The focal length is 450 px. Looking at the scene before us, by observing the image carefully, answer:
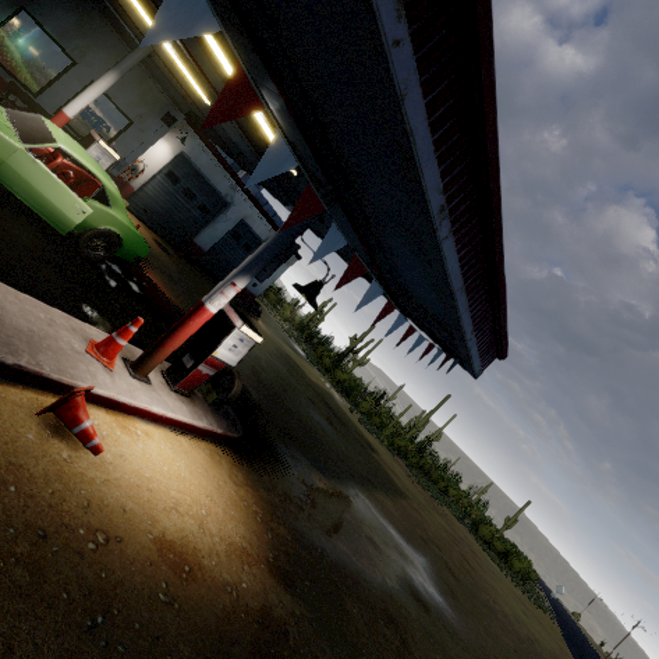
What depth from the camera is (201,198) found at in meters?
19.2

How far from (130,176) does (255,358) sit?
8.27m

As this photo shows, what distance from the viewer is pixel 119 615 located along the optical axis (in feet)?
11.4

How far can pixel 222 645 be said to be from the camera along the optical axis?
409 centimetres

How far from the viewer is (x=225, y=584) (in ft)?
15.6

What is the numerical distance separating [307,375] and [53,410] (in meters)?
22.9

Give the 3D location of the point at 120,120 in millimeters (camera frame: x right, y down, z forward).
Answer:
(-6866, -6935, 14326)

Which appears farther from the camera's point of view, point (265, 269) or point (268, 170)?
point (265, 269)

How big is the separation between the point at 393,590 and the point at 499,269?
6995mm

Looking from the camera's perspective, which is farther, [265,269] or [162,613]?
[265,269]

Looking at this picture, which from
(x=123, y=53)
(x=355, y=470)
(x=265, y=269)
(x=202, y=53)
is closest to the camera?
(x=265, y=269)

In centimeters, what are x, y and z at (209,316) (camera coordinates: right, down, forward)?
(-172, -21, 649)

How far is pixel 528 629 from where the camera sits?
2166cm

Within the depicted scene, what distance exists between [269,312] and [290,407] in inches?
1179

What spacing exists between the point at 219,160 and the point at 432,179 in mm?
16694

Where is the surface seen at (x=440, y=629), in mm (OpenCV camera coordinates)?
(2348, 6190, 9829)

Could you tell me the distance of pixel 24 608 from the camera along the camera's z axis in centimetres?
298

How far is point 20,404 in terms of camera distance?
4346 mm

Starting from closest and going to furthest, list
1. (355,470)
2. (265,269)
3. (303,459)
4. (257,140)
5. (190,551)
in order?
(190,551)
(265,269)
(257,140)
(303,459)
(355,470)

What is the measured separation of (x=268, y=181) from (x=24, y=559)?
1080cm

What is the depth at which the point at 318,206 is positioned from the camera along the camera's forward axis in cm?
342

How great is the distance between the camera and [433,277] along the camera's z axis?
6621 millimetres

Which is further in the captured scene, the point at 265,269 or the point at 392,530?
the point at 392,530
